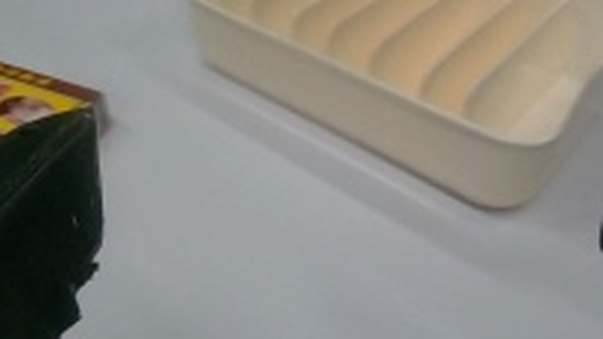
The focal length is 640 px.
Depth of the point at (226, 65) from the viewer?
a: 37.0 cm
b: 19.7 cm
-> a
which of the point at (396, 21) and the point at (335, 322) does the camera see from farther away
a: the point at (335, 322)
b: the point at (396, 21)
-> b
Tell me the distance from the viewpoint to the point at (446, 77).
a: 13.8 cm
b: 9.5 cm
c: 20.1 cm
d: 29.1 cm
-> d
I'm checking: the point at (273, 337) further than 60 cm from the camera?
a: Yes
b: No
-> b
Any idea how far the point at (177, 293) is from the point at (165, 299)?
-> 0.5 cm
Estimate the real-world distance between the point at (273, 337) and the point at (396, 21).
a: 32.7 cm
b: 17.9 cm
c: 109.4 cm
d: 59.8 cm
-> b
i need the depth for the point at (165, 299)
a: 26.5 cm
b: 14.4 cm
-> a
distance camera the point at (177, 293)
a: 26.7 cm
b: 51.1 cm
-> a
